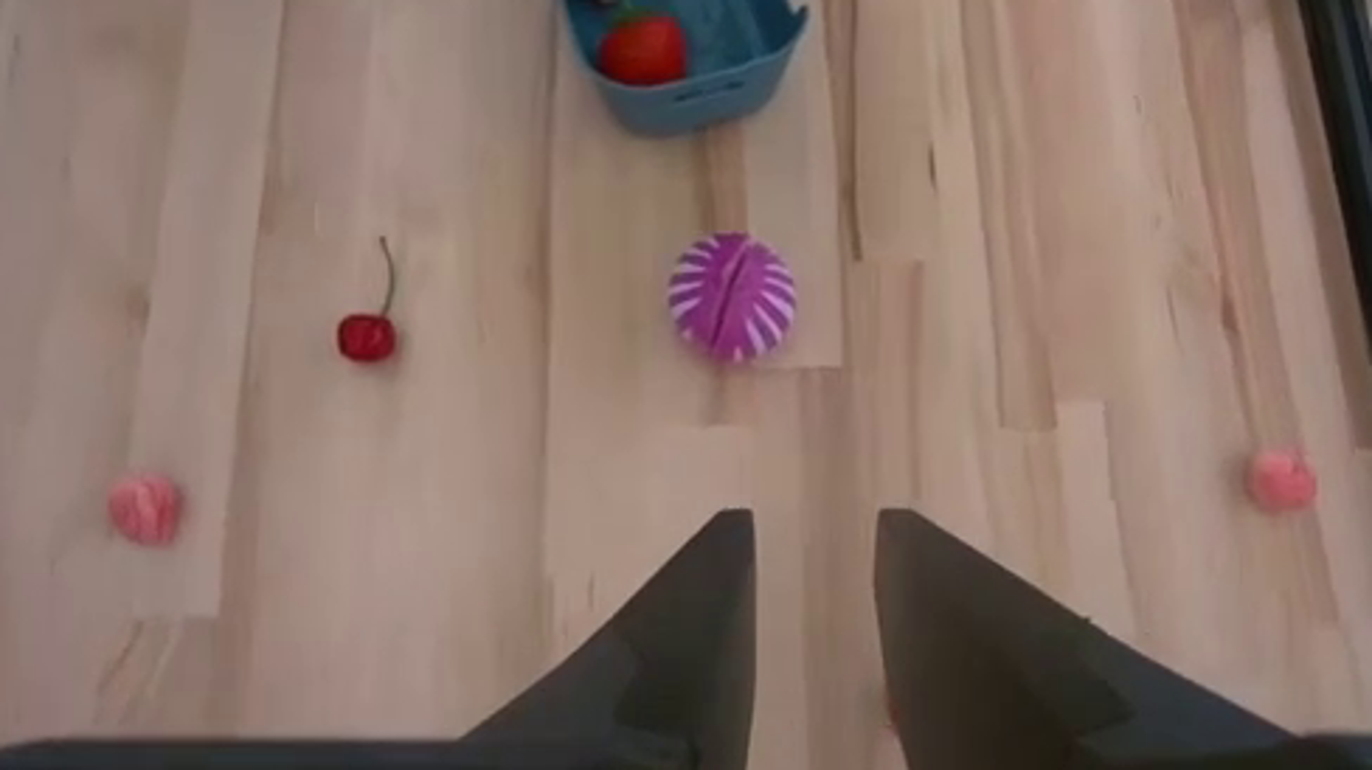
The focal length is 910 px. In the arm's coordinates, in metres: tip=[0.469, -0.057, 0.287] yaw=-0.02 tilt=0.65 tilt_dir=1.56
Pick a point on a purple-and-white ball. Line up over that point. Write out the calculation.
Purple-and-white ball: pixel (732, 288)
Spot straight below the gripper: (766, 625)
Gap right in the picture ≈ -0.016 m
Gap up in the picture ≈ 0.138 m
Picture right, in the arm's axes = (cos(yaw), sin(yaw)) = (cos(-0.02), sin(-0.02)) = (1.000, -0.020)
Picture up, in the arm's axes = (-sin(yaw), cos(yaw)) = (0.020, 1.000)
Move = gap right · picture right + gap up · picture up = -0.016 · (1.000, -0.020) + 0.138 · (0.020, 1.000) = (-0.013, 0.138) m
New position = tip + move = (0.469, -0.057) + (-0.013, 0.138) = (0.456, 0.081) m
Distance to move = √((-0.013)² + 0.138²) = 0.139 m
Already lined up (within 0.02 m)? 0.139 ≥ 0.02, so no
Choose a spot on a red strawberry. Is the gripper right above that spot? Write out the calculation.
Red strawberry: pixel (645, 40)
Spot straight below the gripper: (766, 625)
Gap right in the picture ≈ -0.056 m
Gap up in the picture ≈ 0.260 m
Picture right, in the arm's axes = (cos(yaw), sin(yaw)) = (cos(-0.02), sin(-0.02)) = (1.000, -0.020)
Picture up, in the arm's axes = (-sin(yaw), cos(yaw)) = (0.020, 1.000)
Move = gap right · picture right + gap up · picture up = -0.056 · (1.000, -0.020) + 0.260 · (0.020, 1.000) = (-0.051, 0.261) m
New position = tip + move = (0.469, -0.057) + (-0.051, 0.261) = (0.418, 0.204) m
Distance to move = √((-0.051)² + 0.261²) = 0.266 m
Lined up (within 0.02 m)? 0.266 ≥ 0.02, so no
